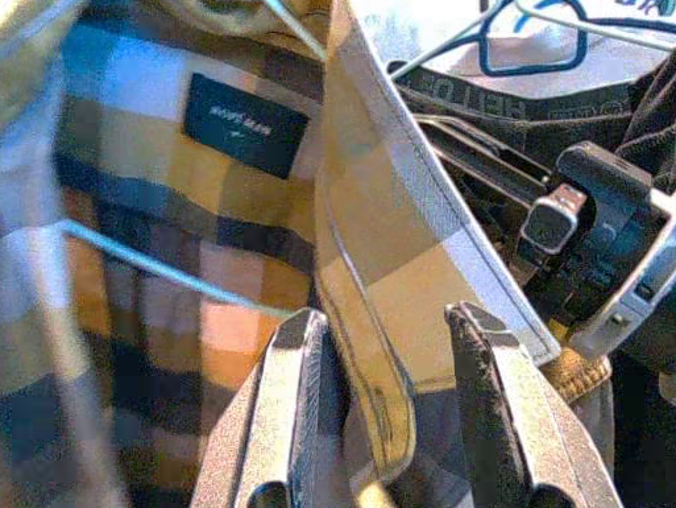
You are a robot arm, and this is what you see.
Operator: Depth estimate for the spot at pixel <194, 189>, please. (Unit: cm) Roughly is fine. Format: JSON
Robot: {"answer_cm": 29}
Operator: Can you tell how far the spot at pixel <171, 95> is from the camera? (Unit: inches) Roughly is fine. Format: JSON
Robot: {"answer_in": 11}
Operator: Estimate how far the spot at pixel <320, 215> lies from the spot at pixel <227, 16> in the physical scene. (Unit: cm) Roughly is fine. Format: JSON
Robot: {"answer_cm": 10}
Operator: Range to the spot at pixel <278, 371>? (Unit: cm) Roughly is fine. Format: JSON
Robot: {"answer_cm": 9}
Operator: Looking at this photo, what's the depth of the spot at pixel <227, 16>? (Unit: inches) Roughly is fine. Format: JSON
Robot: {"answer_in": 10}
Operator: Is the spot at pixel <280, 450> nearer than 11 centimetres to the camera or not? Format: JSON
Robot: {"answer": true}
